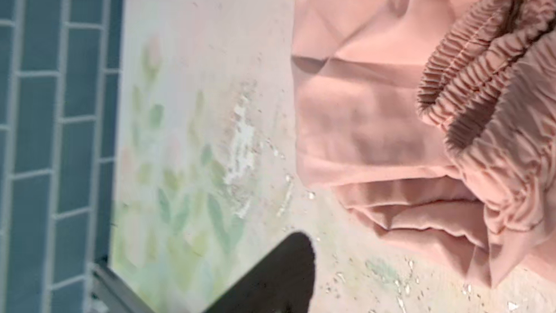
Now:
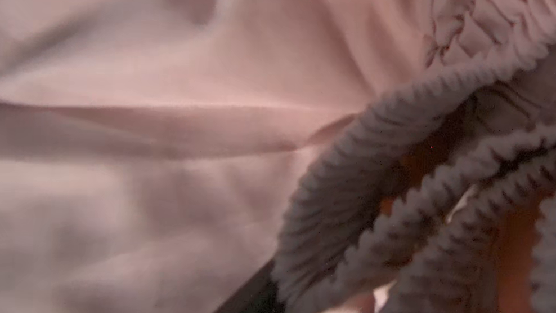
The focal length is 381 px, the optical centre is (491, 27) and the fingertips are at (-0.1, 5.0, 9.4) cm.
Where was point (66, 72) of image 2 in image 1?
[358, 45]
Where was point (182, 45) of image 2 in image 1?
[395, 28]
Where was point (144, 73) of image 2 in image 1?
[384, 46]
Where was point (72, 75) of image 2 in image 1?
[360, 46]
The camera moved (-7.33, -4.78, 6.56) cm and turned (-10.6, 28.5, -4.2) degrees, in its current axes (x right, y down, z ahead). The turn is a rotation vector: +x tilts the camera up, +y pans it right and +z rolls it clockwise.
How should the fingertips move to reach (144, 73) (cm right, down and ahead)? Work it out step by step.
In image 1: (384, 46)
Lens distortion: small
With the camera's turn undone = (384, 46) rotated by (10.6, -28.5, 4.2) degrees = (118, -52)
Disparity in y = -52 − 73 = -125 px
Pixels from centre = -52 − 27 = -79 px
Depth = (focal length × move down − pixels from centre × move ahead) ÷ disparity = (381 × (-4.78) − (-79) × 6.56) ÷ (-125) = (-1821.18 − (-518.24)) ÷ (-125) = -1302.94 ÷ (-125) = 10.4 cm
Right of the camera = (x − centre x) × depth ÷ focal length = (144 − 491) × 10.4 ÷ 381 = -9.5 cm
Down from the camera = (y − centre y) × depth ÷ focal length = (73 − 27) × 10.4 ÷ 381 = 1.3 cm
Offset = (right, down, depth) − fingertips = (-9.5, 1.3, 10.4) − (-0.1, 5.0, 9.4) = (-9.4, -3.7, 1.0) cm
Between the fingers? no
